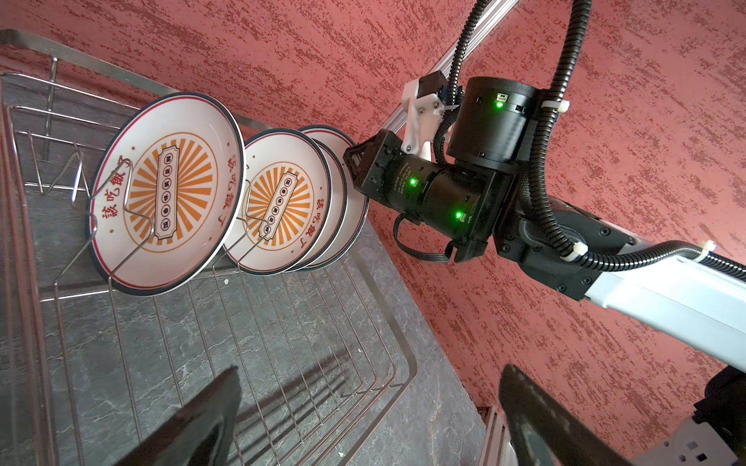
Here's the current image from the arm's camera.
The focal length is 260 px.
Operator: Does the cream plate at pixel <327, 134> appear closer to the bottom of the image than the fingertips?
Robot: Nope
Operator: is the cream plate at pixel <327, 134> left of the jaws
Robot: Yep
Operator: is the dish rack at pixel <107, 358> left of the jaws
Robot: Yep
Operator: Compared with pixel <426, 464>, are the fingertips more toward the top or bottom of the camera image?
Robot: Top
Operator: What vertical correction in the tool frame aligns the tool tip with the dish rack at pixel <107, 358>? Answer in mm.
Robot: Down 104 mm
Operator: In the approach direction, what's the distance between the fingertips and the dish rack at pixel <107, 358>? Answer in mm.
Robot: 96 mm
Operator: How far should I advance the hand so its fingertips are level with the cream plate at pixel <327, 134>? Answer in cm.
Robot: 32.5 cm
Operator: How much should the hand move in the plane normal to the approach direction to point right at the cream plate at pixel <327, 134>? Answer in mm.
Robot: Left 55 mm, then up 36 mm
